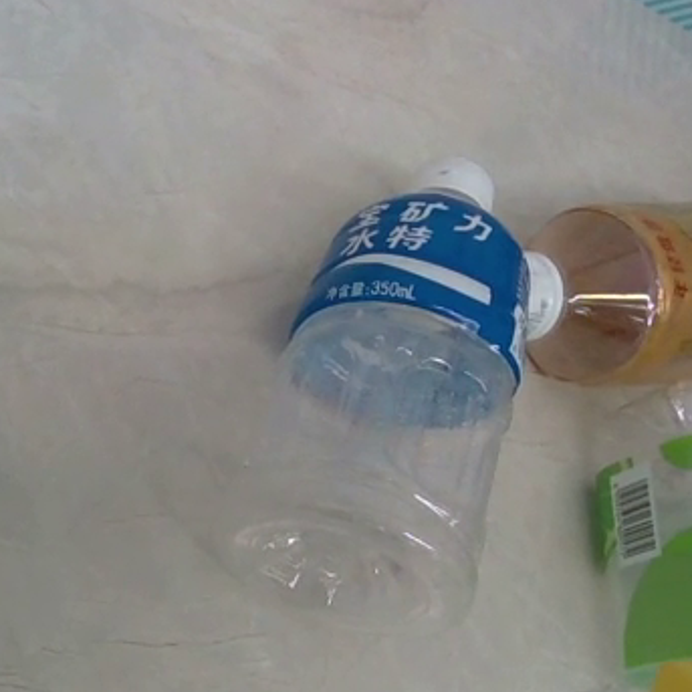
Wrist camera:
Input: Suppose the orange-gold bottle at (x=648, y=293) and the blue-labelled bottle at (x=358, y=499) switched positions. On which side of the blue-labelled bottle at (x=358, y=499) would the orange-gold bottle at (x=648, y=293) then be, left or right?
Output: left
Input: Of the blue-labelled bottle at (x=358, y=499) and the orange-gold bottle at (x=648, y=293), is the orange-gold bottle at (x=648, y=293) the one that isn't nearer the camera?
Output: yes
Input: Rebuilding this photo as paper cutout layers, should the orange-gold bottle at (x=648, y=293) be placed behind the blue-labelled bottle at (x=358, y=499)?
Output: yes
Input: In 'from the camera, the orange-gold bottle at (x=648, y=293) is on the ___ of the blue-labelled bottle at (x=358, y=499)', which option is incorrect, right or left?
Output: left
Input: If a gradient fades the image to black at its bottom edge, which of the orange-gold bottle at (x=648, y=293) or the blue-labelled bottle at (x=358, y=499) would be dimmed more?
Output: the blue-labelled bottle
